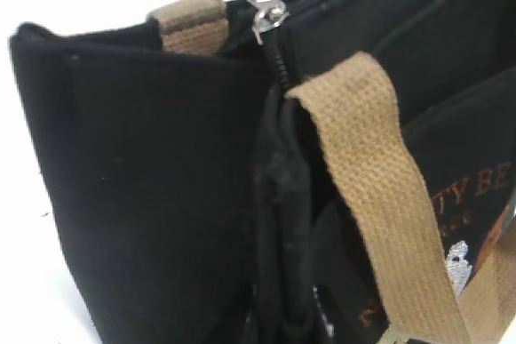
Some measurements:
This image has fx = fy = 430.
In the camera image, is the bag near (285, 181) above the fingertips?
Yes.
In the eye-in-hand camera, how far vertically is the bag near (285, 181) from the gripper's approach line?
According to the wrist camera, the bag sits relative to the claw's center line at 4.6 centimetres up.
